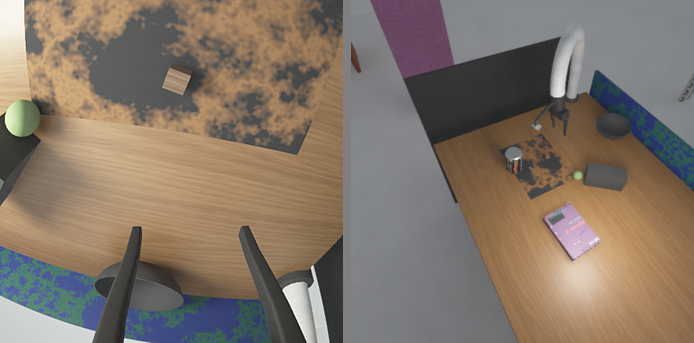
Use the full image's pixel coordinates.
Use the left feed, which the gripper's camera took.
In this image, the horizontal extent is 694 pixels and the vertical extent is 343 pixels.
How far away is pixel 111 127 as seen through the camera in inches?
9.75

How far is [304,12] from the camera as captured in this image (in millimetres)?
151

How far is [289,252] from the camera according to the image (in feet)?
1.19

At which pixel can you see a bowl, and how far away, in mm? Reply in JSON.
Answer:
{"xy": [143, 289], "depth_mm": 463}

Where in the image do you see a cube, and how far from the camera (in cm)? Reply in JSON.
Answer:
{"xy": [177, 79], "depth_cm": 19.0}

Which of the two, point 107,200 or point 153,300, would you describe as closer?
point 107,200

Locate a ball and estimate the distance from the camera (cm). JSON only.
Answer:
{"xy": [22, 118], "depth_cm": 20.6}

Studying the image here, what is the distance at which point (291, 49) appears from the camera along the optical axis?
0.18 metres

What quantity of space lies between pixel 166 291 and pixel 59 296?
27.2cm

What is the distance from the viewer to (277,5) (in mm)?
153

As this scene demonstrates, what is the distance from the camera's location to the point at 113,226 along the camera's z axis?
0.36 m

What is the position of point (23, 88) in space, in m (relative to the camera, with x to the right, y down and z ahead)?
(-0.173, -0.097, 0.223)

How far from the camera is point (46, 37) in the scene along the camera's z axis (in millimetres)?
186

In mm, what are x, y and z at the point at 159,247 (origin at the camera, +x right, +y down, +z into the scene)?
(-19, 129, 380)

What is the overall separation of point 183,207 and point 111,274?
171mm

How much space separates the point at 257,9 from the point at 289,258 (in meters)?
0.40

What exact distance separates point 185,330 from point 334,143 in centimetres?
49.4

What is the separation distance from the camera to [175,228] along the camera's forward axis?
34.3 cm
